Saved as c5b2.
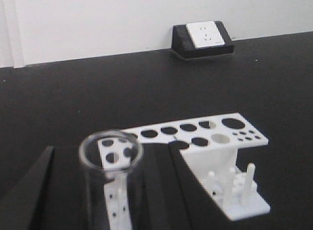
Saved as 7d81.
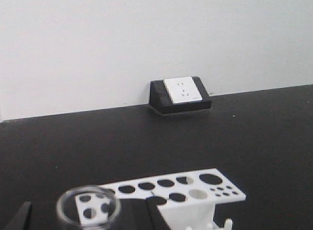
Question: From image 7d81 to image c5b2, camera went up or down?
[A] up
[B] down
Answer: B

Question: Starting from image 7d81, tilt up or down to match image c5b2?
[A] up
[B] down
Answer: B

